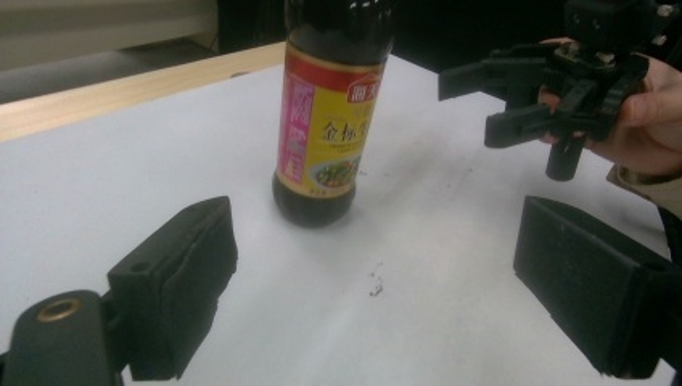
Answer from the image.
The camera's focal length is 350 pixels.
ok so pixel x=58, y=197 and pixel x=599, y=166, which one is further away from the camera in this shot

pixel x=599, y=166

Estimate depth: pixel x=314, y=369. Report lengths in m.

0.194

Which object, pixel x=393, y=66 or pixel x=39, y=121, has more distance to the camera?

pixel x=393, y=66

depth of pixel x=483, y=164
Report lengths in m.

0.394

